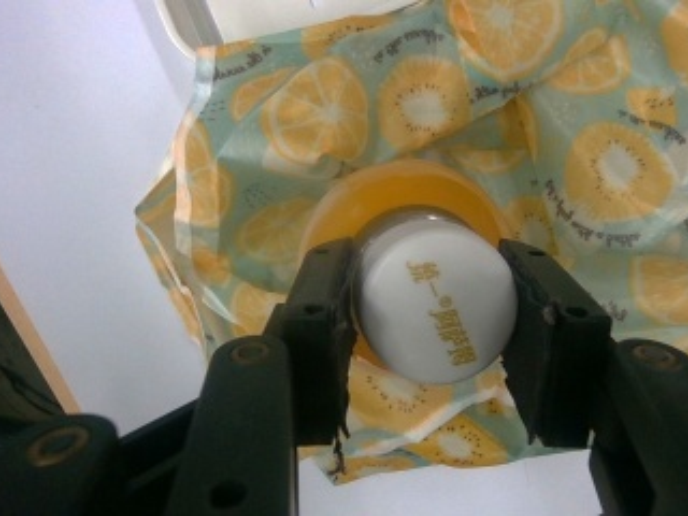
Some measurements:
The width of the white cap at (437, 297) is 3.2 centimetres.
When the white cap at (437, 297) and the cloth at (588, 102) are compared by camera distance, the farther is the cloth.
